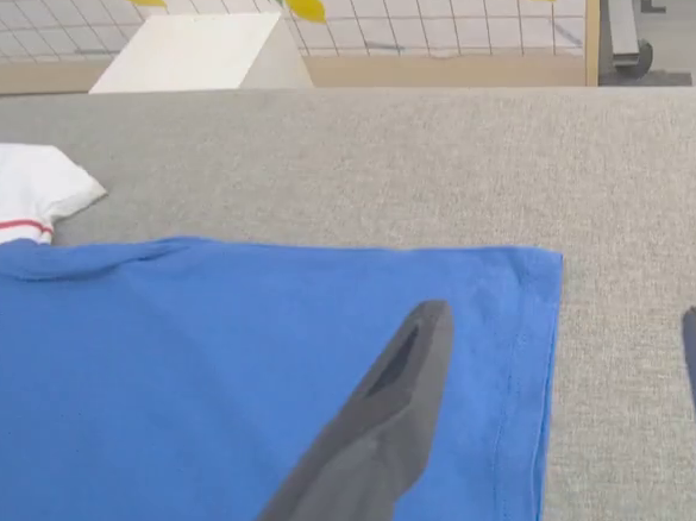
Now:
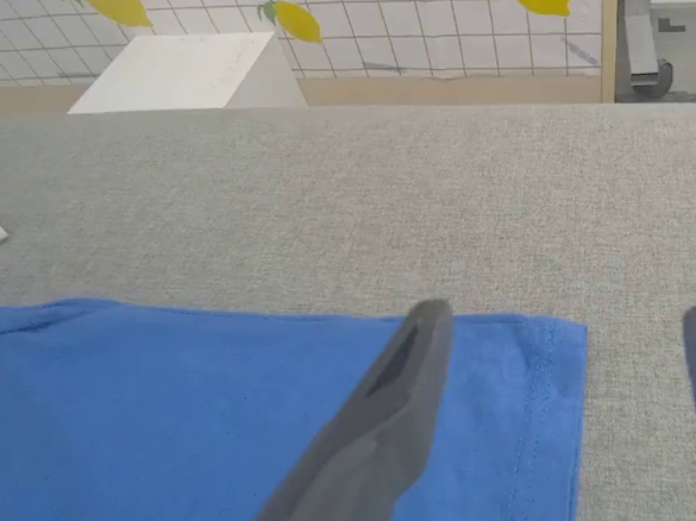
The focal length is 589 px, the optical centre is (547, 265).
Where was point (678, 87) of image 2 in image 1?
[658, 66]
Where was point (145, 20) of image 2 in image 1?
[160, 1]
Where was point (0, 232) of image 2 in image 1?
[101, 189]
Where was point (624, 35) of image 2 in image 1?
[606, 17]
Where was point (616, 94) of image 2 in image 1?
[600, 73]
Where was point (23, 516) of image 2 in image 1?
[161, 386]
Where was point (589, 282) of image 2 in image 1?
[565, 225]
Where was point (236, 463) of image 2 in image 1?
[314, 348]
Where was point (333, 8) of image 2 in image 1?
out of view
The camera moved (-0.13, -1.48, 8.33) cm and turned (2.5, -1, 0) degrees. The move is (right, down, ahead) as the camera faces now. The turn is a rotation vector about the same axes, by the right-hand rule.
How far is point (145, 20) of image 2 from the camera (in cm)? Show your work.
Same point in image 1: (160, 1)
Lens distortion: too large to triangulate
Depth ≈ 82.0 cm
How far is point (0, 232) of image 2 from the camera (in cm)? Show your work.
Same point in image 1: (101, 189)
Lens distortion: too large to triangulate
Depth ≈ 27.3 cm
